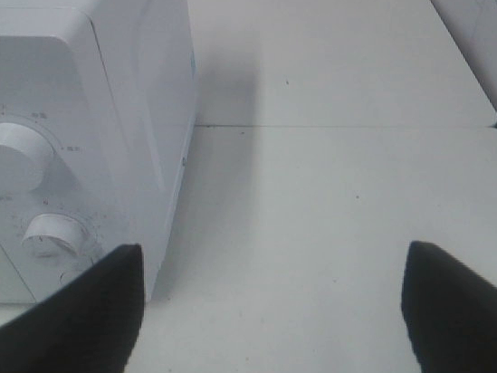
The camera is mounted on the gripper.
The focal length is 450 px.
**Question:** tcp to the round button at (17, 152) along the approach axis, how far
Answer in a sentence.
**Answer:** The forward offset of the round button at (17, 152) from the gripper's fingertips along the gripper's axis is 12.6 centimeters.

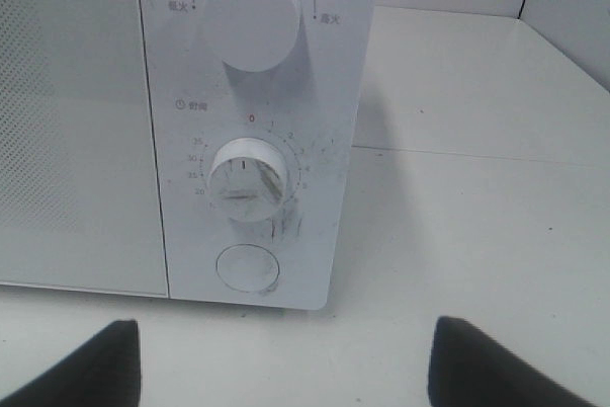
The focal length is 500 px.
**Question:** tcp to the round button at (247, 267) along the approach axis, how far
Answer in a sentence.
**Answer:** The forward offset of the round button at (247, 267) from the gripper's fingertips along the gripper's axis is 15.4 centimeters.

